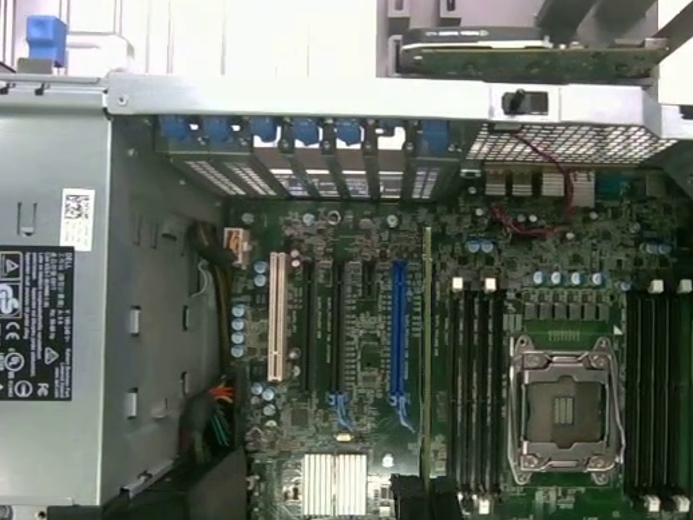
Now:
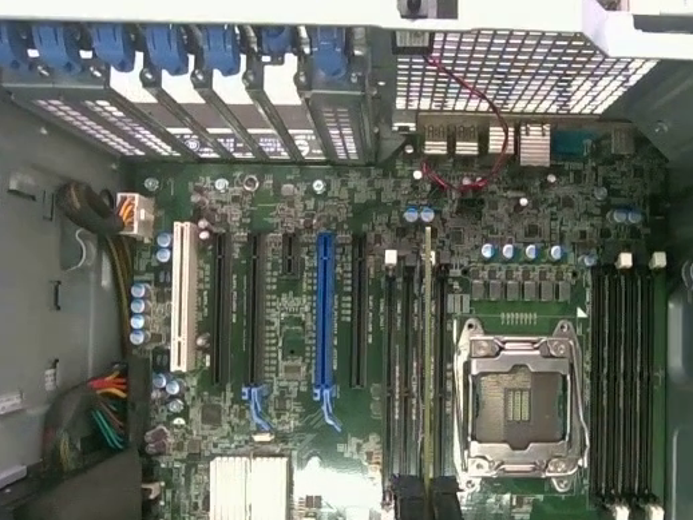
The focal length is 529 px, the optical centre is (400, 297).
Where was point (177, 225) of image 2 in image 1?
[273, 255]
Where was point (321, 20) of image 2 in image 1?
[441, 114]
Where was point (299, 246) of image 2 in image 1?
[375, 273]
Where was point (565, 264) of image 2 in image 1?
[603, 288]
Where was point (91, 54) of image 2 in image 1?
[240, 127]
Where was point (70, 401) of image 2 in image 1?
[198, 407]
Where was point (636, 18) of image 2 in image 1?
[681, 107]
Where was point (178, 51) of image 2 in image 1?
[315, 128]
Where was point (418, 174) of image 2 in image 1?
[480, 211]
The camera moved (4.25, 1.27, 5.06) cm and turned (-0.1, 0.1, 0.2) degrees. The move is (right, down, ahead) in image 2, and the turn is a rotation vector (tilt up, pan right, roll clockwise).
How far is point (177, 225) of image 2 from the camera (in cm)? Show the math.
Same point in image 1: (273, 255)
Lens distortion: small
With the camera's turn undone = (273, 255) rotated by (0.1, -0.1, -0.2) degrees = (272, 254)
Shift in x = 272 − 177 = 95 px
Pixels from centre = 272 − 400 = -128 px
Depth = (focal length × move right − pixels from centre × move ahead) ÷ shift = (529 × 4.25 − (-128) × 5.06) ÷ 95 = (2248.25 − (-647.68)) ÷ 95 = 2895.93 ÷ 95 = 30.5 cm
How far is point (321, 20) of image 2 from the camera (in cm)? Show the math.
Same point in image 1: (441, 114)
Lens distortion: small
With the camera's turn undone = (441, 114) rotated by (0.1, -0.1, -0.2) degrees = (439, 113)
Shift in x = 439 − 321 = 118 px
Pixels from centre = 439 − 400 = 39 px
Depth = (focal length × move right − pixels from centre × move ahead) ÷ shift = (529 × 4.25 − 39 × 5.06) ÷ 118 = (2248.25 − 197.34) ÷ 118 = 2050.91 ÷ 118 = 17.4 cm
